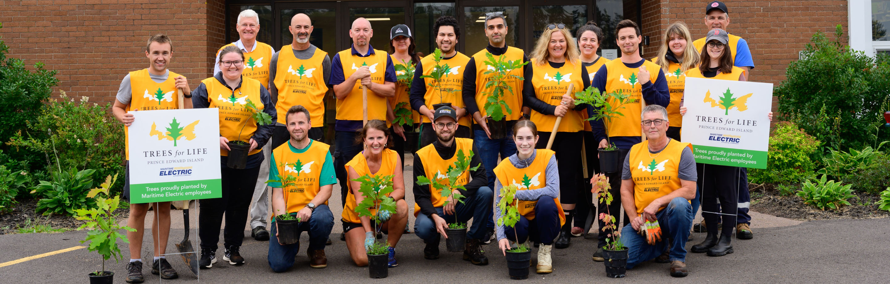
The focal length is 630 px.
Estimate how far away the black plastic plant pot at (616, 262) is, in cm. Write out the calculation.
Endpoints: (615, 250), (615, 277)
Actual span ≈ 19.1 cm
Span in pixels = 277 - 250 = 27 px
Depth = focal length * actual span / span in pixels = 630 * 19.1 / 27 = 445.7 cm
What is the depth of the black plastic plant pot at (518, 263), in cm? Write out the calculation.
Endpoints: (518, 252), (518, 279)
Actual span ≈ 19.1 cm
Span in pixels = 279 - 252 = 27 px
Depth = focal length * actual span / span in pixels = 630 * 19.1 / 27 = 445.7 cm
